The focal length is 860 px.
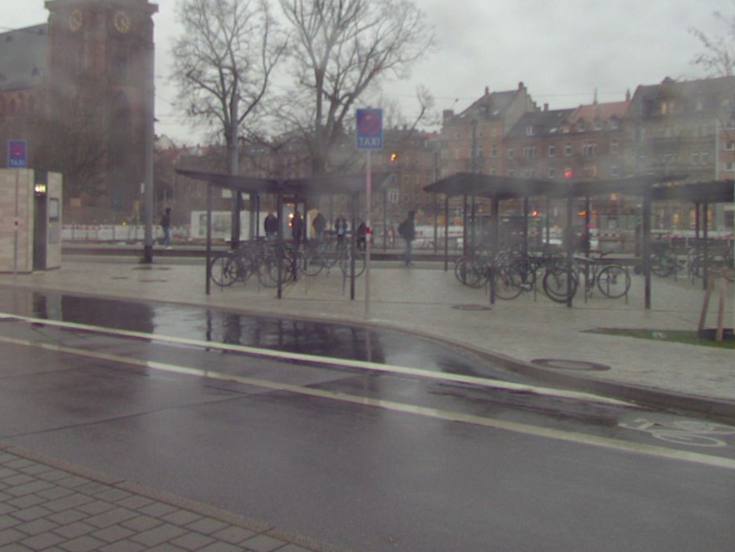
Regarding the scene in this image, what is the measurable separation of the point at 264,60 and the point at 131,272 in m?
43.2

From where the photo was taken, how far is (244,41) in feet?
225

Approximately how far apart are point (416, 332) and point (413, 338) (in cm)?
74

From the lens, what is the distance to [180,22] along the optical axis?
205 ft

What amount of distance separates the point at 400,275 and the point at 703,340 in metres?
13.1

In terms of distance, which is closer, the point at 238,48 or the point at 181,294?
the point at 181,294

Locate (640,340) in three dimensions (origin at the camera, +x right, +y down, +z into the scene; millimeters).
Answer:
(3700, 826, 12645)

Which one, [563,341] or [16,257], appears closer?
[563,341]

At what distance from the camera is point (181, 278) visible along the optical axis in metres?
23.2

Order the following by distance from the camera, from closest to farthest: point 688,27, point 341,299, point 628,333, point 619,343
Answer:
point 619,343 < point 688,27 < point 628,333 < point 341,299

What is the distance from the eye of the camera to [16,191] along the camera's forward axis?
61.5 feet

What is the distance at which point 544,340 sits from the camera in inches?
474

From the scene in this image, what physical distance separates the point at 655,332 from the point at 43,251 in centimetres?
1650

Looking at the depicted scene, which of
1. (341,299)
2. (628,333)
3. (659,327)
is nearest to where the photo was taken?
(628,333)

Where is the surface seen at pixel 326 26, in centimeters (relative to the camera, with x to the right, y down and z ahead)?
(-291, -1722, 6032)

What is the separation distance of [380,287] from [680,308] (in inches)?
267

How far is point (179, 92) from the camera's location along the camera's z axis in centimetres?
5983

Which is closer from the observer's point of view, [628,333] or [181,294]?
[628,333]

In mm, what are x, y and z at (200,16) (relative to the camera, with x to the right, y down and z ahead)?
(-12540, -18874, 62579)

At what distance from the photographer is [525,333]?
13.0 metres

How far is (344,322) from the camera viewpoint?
43.2 feet

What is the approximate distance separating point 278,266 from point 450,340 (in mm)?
10081

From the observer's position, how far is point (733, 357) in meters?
11.1
